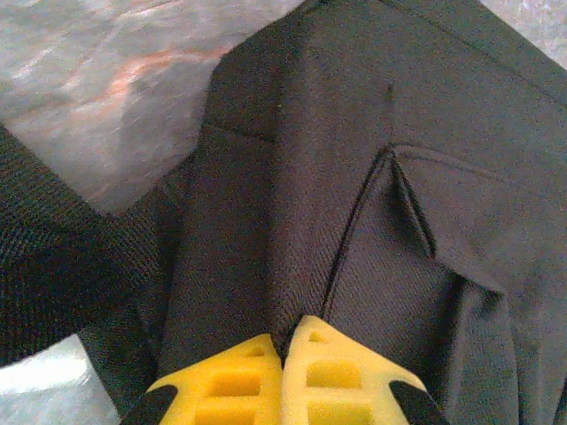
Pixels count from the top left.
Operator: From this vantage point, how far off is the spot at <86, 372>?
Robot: 6 inches
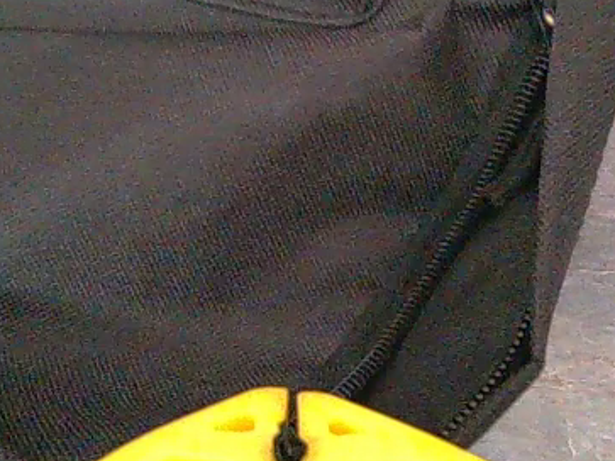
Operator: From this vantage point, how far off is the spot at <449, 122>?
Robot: 6 inches
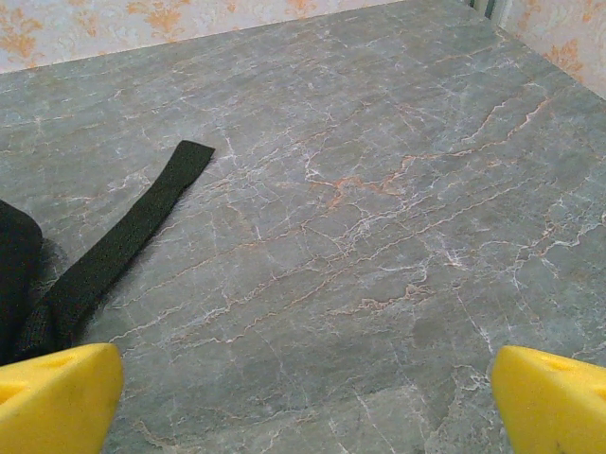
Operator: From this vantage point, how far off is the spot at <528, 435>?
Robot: 3 inches
